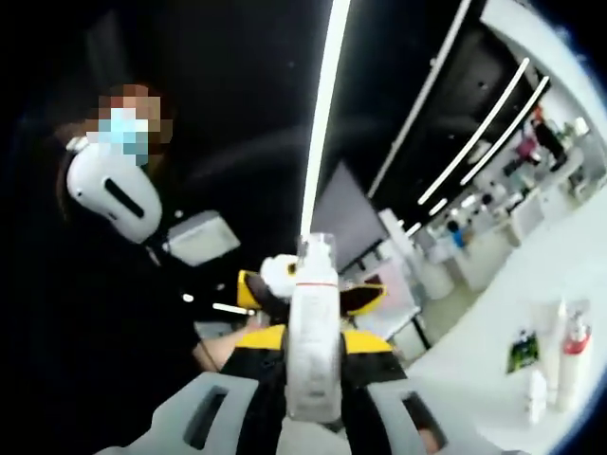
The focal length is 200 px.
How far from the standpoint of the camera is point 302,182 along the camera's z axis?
9.658 feet

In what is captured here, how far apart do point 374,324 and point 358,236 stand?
421 mm

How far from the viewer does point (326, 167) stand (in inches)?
116.71

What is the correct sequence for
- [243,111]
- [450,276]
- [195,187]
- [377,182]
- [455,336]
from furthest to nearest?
[377,182] → [450,276] → [195,187] → [243,111] → [455,336]

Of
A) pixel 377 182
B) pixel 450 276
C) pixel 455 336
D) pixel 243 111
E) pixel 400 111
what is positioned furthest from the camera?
pixel 377 182

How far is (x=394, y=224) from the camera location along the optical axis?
4784 millimetres

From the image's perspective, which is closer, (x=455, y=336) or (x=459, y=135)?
(x=455, y=336)

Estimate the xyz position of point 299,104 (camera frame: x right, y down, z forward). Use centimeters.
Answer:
(-17.6, -143.9, 183.5)

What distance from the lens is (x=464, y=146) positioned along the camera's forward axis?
352.3 cm

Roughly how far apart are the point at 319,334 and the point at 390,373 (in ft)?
0.14

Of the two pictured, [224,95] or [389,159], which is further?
[389,159]

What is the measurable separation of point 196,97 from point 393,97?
238.3cm

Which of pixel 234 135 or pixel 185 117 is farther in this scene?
pixel 234 135

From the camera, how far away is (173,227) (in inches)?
86.70

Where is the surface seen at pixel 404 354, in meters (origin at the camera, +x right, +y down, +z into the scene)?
(0.941, 1.243, 1.720)

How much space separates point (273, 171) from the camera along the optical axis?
2.52m

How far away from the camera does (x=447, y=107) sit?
2420 millimetres

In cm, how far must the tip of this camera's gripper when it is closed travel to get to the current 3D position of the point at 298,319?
3.5

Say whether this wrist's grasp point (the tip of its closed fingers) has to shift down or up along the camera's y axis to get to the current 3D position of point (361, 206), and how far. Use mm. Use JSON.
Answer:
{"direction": "up", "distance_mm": 170}

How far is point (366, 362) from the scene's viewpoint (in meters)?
0.08

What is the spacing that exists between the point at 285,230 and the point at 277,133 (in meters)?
2.12

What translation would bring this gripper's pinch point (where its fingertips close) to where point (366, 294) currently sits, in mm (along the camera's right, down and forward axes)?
(39, 1, 62)

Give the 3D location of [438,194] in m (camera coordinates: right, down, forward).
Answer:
(3.447, -1.200, 4.807)

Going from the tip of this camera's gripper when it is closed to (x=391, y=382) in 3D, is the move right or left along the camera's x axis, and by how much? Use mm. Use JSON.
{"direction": "right", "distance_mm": 18}

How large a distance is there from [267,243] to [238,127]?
2504 millimetres

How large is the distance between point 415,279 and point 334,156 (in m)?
2.84

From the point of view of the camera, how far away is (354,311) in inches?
7.54
